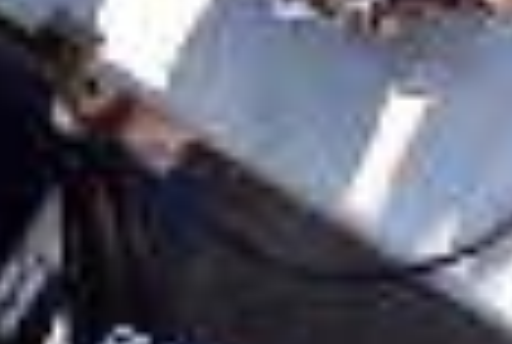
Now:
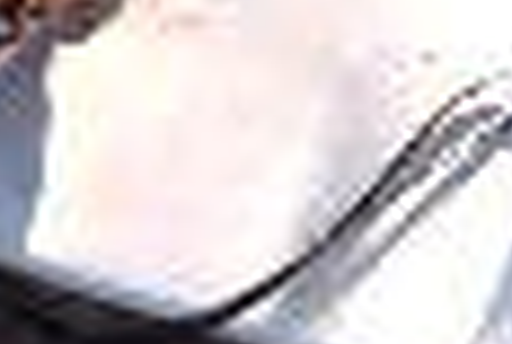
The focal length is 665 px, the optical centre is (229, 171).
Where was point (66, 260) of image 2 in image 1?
[367, 208]
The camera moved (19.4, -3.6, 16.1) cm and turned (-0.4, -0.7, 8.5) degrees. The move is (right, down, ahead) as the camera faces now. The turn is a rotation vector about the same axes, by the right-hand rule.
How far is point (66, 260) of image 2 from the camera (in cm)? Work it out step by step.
Match in image 1: (367, 208)
Lens distortion: small
Without the rotation = (367, 208) rotated by (0.4, 0.7, -8.5) degrees = (379, 182)
Shift in x = 379 − 66 = 313 px
Pixels from centre = 379 − 229 = 150 px
Depth = (focal length × move right − pixels from centre × move ahead) / shift = (665 × 19.4 − 150 × 16.1) / 313 = (12901 − 2415) / 313 = 10486 / 313 = 33.5 cm
